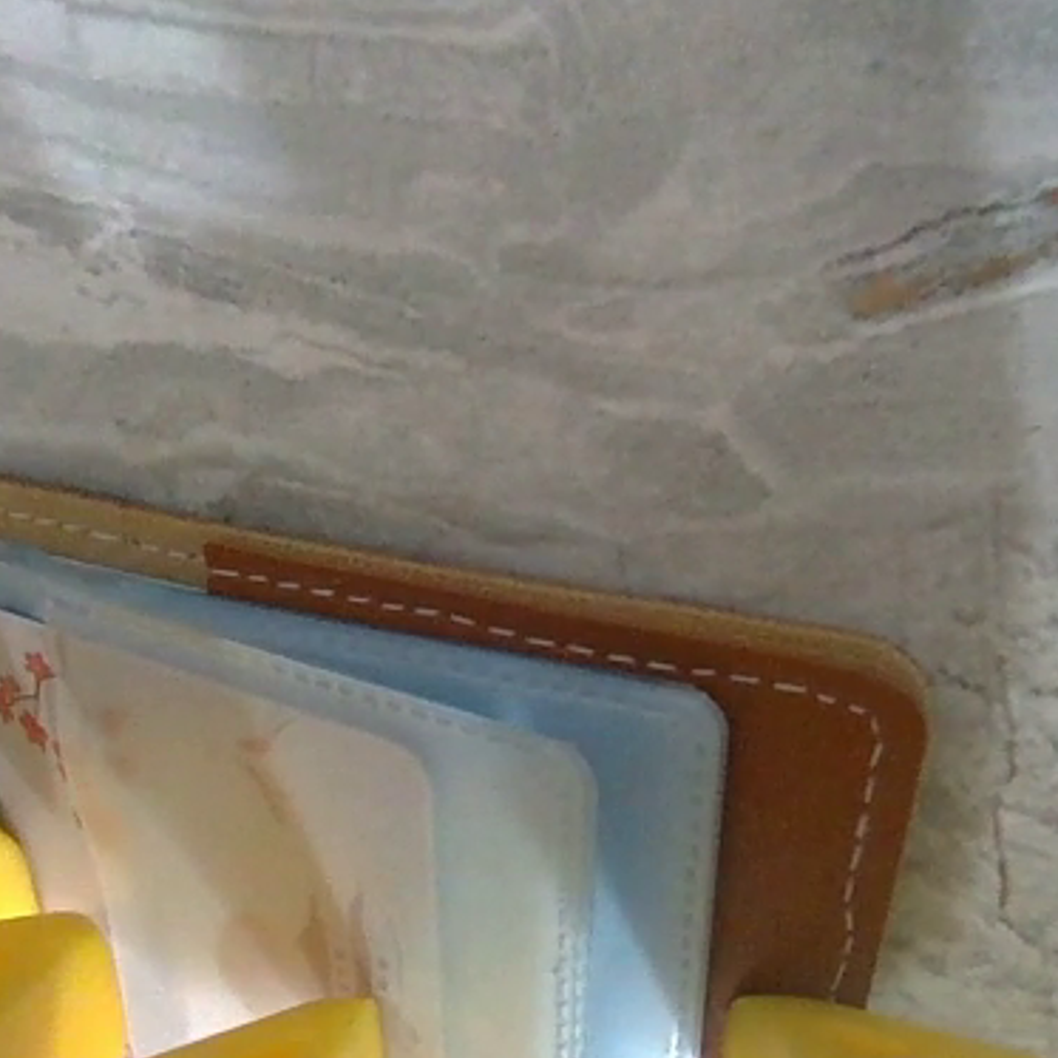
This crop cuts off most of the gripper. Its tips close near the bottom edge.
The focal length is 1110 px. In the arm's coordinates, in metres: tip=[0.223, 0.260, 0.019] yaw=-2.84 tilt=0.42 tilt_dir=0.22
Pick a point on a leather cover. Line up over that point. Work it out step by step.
Leather cover: pixel (798, 792)
Spot straight below the gripper: (569, 1044)
Error right in the picture ≈ 0.017 m
Error up in the picture ≈ 0.026 m
Picture right, in the arm's axes = (cos(yaw), sin(yaw)) = (cos(-2.84), sin(-2.84)) = (-0.955, -0.297)
Picture up, in the arm's axes = (-sin(yaw), cos(yaw)) = (0.297, -0.955)
Move = error right × picture right + error up × picture up = 0.017 × (-0.955, -0.297) + 0.026 × (0.297, -0.955) = (-0.009, -0.030) m
New position = tip + move = (0.223, 0.260) + (-0.009, -0.030) = (0.214, 0.230) m
Length of the move = √((-0.009)² + (-0.030)²) = 0.031 m
Lined up before moving (within 0.02 m)? 0.031 ≥ 0.02, so no
